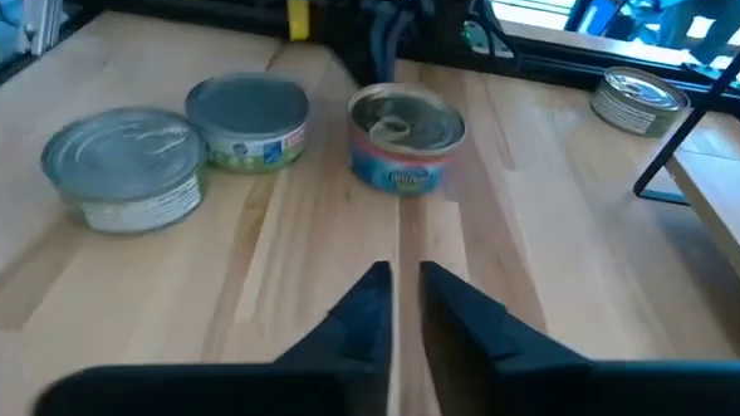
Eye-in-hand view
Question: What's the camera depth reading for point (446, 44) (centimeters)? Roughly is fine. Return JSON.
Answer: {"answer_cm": 45}

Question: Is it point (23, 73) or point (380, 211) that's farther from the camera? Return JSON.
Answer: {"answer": "point (23, 73)"}

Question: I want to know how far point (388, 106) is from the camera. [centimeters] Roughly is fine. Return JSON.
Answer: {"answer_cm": 30}

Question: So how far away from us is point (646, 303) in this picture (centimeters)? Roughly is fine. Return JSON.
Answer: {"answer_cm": 26}

